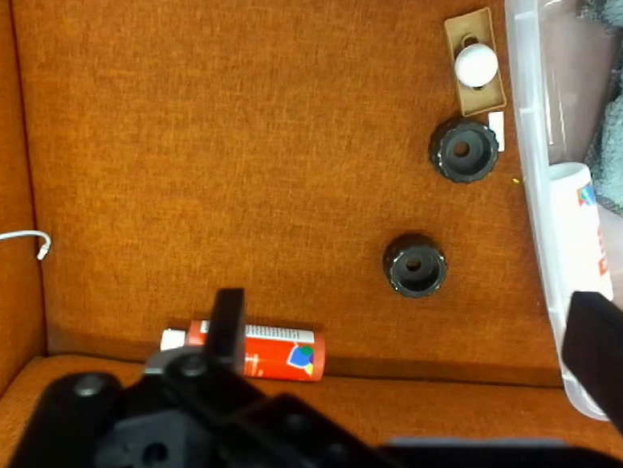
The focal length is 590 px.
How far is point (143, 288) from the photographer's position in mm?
628

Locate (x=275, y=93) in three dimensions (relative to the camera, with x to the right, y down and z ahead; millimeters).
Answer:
(-34, -134, 562)

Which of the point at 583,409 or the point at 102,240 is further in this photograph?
the point at 102,240

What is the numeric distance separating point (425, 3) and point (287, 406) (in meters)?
0.515

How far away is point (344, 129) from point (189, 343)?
277mm

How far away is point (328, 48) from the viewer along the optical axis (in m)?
0.550

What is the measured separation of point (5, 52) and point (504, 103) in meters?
0.467

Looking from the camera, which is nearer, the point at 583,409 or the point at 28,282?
the point at 583,409

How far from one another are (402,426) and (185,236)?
0.292 metres

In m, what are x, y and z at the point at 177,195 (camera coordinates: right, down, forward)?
(-0.135, -0.038, 0.592)

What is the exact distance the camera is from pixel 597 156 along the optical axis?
55.7cm

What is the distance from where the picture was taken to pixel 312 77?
55.8cm

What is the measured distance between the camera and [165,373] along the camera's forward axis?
113mm

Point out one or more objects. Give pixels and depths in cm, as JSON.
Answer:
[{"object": "orange bottle", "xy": [283, 351], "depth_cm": 63.9}, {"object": "box", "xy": [535, 124], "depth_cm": 43.8}, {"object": "small tan tray", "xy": [487, 100], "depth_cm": 56.2}]

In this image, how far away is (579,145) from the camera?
0.574m

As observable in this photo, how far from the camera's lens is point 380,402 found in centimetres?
62.2

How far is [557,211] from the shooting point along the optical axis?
52.7 centimetres

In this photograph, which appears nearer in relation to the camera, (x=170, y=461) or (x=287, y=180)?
(x=170, y=461)
